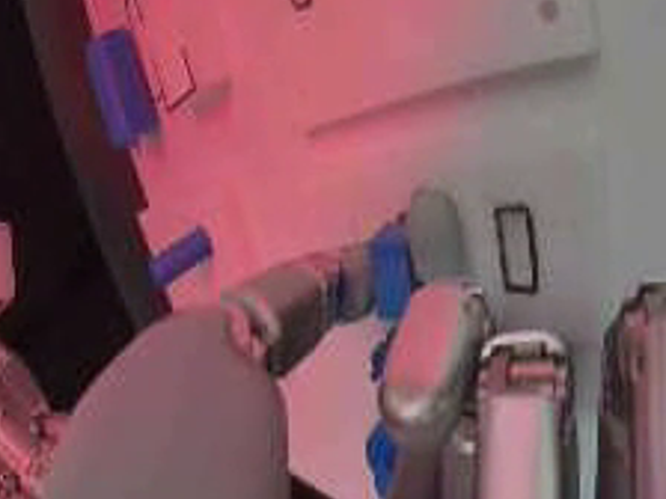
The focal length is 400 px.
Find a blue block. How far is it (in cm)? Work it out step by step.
Pixel: (117, 72)
Edge pixels: (104, 33), (138, 141)
Size in the image = sqrt((138 - 104)^2 + (141 - 33)^2) = 113 px
Real size: about 6.5 cm
Depth = focal length * real size / size in the image = 400 * 6.5 / 113 = 23.0 cm
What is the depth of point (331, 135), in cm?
15.2
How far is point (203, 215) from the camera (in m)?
0.25
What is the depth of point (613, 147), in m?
0.09
